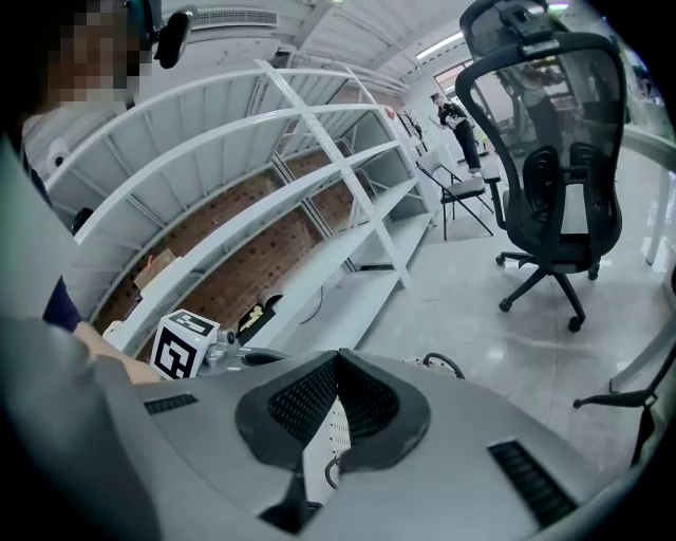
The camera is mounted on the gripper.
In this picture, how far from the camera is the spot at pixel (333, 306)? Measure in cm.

126.0

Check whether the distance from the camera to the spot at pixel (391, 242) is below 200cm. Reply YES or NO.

YES.

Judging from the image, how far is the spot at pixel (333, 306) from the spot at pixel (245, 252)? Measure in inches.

31.7

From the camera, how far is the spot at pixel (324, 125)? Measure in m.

1.085

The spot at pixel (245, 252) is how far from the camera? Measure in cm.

111.0

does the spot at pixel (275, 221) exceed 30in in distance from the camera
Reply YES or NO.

YES.

